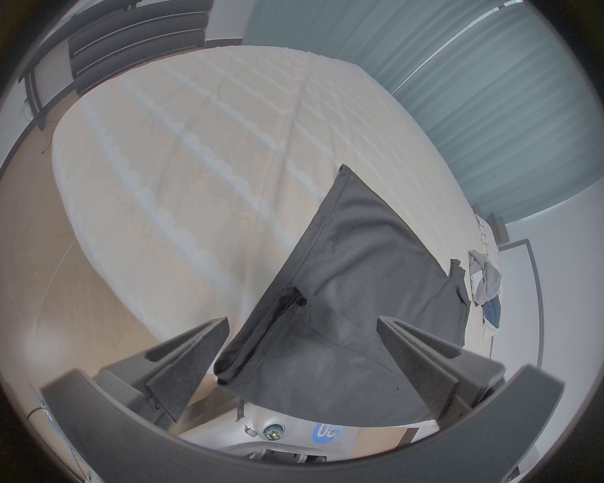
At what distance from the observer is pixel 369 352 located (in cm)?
16.6

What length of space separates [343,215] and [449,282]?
0.367 metres

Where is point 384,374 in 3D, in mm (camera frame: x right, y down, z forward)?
(111, 179, 165)

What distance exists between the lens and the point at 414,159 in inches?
17.16

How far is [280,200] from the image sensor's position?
175 millimetres

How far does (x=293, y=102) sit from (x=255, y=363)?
37.2 cm

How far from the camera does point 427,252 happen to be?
0.942 feet

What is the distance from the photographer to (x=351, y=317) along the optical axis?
0.169 metres

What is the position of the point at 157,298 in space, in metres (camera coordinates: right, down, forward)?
(-0.120, 0.047, 0.104)

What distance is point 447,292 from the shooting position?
299 millimetres

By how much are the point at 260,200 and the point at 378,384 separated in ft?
0.883

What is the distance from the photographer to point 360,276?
0.190 meters

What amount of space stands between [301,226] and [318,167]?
9.7 cm

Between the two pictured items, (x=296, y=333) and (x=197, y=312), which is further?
(x=296, y=333)

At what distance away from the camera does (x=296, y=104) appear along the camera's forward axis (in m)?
0.240

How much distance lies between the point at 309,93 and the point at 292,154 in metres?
0.218

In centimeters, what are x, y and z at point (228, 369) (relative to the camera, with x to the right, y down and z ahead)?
(-5.8, 10.2, 10.3)

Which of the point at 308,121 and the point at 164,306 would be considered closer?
the point at 164,306

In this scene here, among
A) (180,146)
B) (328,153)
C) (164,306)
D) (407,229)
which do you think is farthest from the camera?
(407,229)

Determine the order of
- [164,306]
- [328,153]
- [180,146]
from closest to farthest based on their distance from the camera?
[164,306] < [180,146] < [328,153]

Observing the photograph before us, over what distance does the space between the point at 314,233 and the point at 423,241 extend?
27.8cm

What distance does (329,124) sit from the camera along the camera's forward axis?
262 mm
